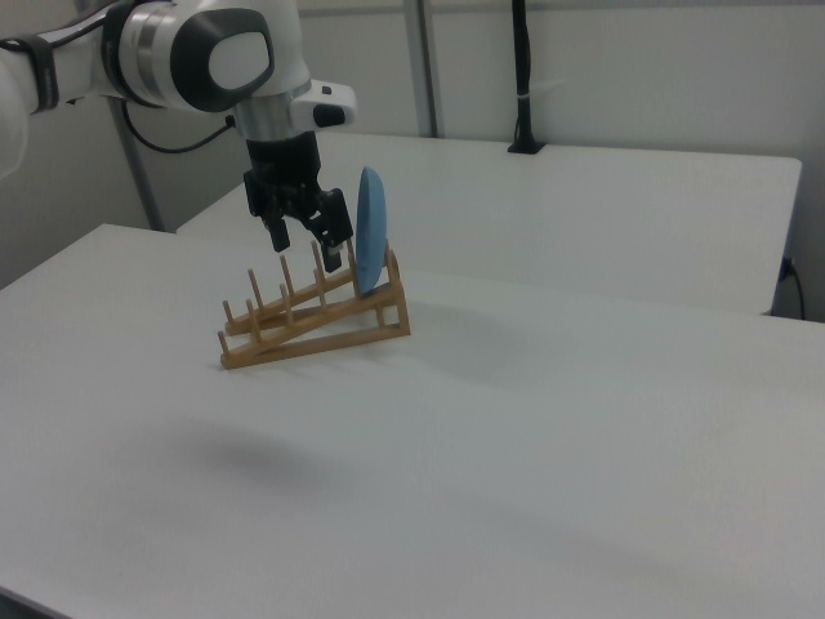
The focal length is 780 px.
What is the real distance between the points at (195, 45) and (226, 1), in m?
0.060
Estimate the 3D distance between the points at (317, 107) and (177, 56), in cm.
16.5
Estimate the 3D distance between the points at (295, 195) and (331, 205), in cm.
5.1
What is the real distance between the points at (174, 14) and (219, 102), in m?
0.083
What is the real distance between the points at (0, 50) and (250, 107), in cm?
23.0
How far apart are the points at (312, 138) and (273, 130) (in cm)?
5.4
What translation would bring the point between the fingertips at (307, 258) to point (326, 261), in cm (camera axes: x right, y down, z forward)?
2.8, 0.6, -4.5
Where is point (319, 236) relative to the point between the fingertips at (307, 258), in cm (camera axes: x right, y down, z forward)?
2.1, -2.1, -6.2
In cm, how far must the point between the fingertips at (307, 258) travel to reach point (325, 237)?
7.3
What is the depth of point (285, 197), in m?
0.888
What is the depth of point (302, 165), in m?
0.844
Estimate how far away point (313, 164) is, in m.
0.856
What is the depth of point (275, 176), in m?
0.842
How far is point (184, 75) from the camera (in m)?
0.690
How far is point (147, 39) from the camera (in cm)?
69.7
